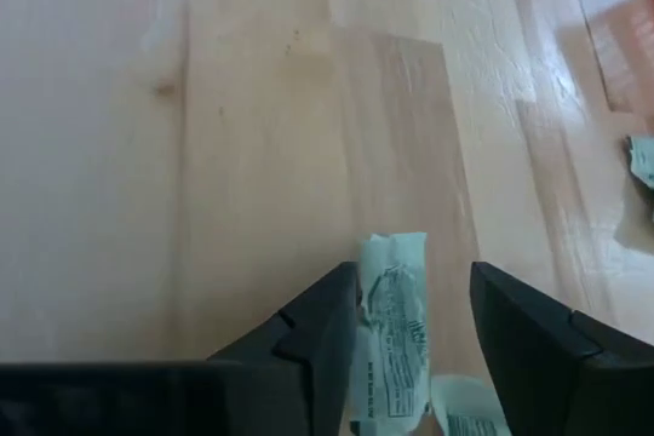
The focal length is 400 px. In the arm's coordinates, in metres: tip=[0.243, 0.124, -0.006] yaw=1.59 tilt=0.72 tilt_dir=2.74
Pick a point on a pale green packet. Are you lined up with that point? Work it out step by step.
Pale green packet: at (391, 367)
Spot straight below the gripper: (415, 285)
Gap right in the image: about -0.007 m
Gap up in the image: about -0.023 m
Image right, in the arm's axes = (cos(yaw), sin(yaw)) = (cos(1.59), sin(1.59)) = (-0.019, 1.000)
Image up, in the arm's axes = (-sin(yaw), cos(yaw)) = (-1.000, -0.019)
Move = gap right * image right + gap up * image up = -0.007 * (-0.019, 1.000) + (-0.023) * (-1.000, -0.019) = (0.023, -0.007) m
Goal = tip + move = (0.243, 0.124) + (0.023, -0.007) = (0.266, 0.117) m
Length of the move = sqrt(0.023^2 + (-0.007)^2) = 0.024 m
Lined up (within 0.02 m)? 0.024 >= 0.02, so no
